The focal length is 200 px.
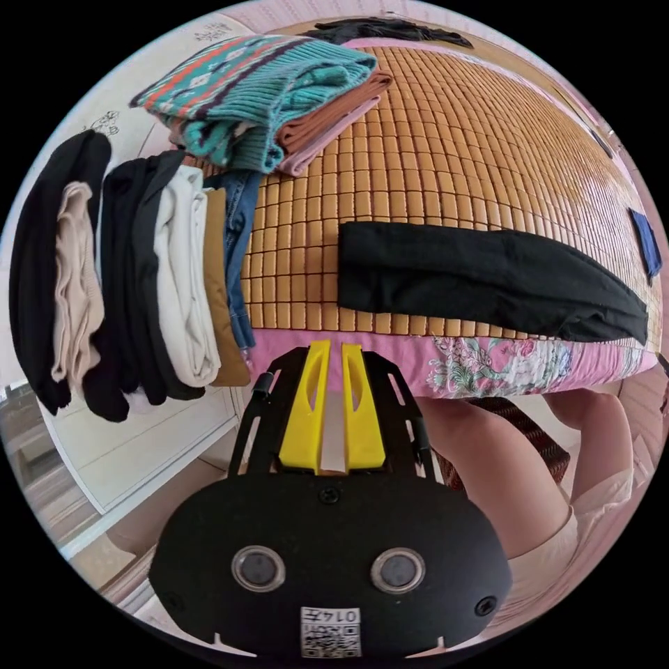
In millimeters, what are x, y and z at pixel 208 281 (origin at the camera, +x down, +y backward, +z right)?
(-85, -239, -185)

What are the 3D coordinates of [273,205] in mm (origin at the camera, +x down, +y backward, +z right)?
(-238, -285, -110)

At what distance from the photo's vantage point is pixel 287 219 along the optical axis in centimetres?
28.3

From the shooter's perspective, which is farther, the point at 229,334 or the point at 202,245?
the point at 229,334

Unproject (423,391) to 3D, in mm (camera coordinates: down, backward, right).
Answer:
(85, -304, 145)

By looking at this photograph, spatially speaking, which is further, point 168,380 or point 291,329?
point 291,329

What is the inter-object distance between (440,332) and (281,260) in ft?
0.89

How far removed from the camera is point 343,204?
26.0 centimetres

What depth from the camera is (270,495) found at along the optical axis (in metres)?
0.04

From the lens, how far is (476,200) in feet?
0.69

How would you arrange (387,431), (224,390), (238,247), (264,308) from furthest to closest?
(224,390) → (264,308) → (238,247) → (387,431)

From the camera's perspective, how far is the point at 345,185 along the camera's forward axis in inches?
9.94

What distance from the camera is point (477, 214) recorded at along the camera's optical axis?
21.6 centimetres

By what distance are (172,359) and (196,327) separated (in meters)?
0.05

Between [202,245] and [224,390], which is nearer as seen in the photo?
[202,245]

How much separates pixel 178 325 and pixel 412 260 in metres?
0.30

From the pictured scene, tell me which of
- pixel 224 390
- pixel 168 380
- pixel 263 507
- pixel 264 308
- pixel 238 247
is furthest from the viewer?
pixel 224 390

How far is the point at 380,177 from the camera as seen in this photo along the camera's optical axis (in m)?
0.24

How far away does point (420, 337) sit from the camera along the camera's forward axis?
0.901 ft

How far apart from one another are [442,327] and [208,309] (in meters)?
0.34

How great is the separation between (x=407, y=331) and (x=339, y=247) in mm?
158

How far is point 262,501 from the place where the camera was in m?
0.04

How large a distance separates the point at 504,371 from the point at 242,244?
18.41 inches
